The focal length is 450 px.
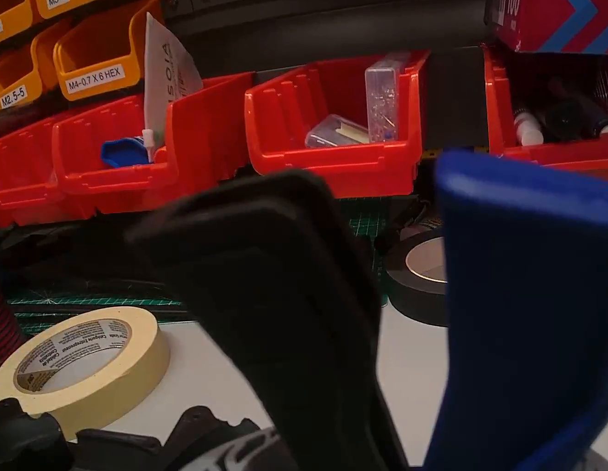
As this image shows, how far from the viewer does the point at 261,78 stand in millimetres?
420

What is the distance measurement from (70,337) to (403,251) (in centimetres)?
25.3

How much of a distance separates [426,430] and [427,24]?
34.6cm

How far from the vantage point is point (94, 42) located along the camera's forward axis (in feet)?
1.505

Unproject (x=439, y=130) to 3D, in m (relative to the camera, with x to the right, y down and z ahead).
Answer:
(0.125, -0.102, 0.422)

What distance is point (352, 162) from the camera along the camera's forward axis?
0.878 feet

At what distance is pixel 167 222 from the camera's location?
60 millimetres

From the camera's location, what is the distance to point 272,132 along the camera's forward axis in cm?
29.2

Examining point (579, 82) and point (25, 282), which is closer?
point (579, 82)

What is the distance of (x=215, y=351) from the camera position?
30.7 cm

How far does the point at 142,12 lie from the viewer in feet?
1.326

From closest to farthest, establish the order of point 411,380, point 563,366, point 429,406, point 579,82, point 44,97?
point 563,366 → point 429,406 → point 411,380 → point 579,82 → point 44,97

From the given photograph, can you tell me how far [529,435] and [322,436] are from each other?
35 mm

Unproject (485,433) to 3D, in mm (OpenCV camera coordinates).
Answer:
(30, 33, 68)

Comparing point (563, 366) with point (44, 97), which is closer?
point (563, 366)

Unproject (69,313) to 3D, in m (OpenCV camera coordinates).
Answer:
(-0.200, 0.062, 0.385)

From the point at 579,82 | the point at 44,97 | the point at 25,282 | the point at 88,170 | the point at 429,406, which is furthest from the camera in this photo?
the point at 25,282

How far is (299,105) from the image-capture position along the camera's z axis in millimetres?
328

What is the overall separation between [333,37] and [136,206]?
23.4 centimetres

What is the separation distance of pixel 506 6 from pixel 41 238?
56.3 cm

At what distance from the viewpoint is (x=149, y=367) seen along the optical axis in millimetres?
283

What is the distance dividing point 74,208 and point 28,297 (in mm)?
157

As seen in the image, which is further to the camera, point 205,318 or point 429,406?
point 429,406
